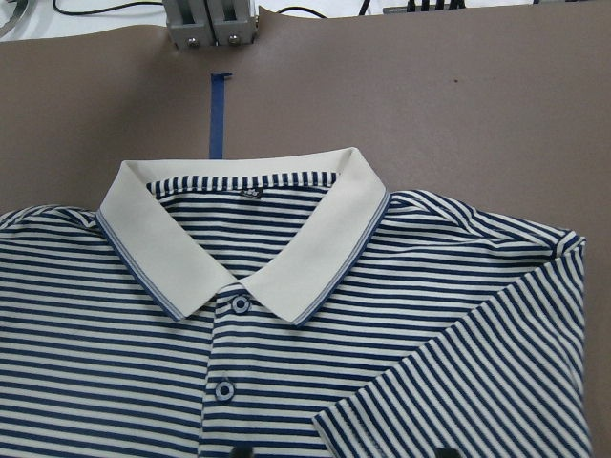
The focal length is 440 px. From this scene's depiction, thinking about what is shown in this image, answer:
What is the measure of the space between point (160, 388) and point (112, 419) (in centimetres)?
3.0

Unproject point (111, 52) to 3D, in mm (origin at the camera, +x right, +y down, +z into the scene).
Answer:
(-161, -145, 364)

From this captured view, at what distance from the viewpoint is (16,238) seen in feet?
0.950

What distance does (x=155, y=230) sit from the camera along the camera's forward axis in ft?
0.942

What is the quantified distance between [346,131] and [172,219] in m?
0.140

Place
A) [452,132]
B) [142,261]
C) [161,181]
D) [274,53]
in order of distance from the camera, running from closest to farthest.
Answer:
[142,261] → [161,181] → [452,132] → [274,53]

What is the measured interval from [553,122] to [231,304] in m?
0.267

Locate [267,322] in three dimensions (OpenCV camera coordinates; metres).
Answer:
(-0.023, 0.058, 0.266)

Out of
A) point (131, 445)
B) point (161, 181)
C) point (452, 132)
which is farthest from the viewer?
point (452, 132)

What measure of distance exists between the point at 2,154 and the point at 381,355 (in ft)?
1.003

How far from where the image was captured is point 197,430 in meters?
0.242

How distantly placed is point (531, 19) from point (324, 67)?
182mm

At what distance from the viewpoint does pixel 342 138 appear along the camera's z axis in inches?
12.81

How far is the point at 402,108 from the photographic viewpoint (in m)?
0.335

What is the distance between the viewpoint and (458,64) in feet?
1.153

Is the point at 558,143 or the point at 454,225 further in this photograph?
the point at 558,143

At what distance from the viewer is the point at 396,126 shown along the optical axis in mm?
329

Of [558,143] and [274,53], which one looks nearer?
[558,143]

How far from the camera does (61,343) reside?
0.863 ft

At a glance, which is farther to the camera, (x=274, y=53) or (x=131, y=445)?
(x=274, y=53)

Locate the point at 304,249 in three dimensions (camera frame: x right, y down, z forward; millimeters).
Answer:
(-2, 14, 280)

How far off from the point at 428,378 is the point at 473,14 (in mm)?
302

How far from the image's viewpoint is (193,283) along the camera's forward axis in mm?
273
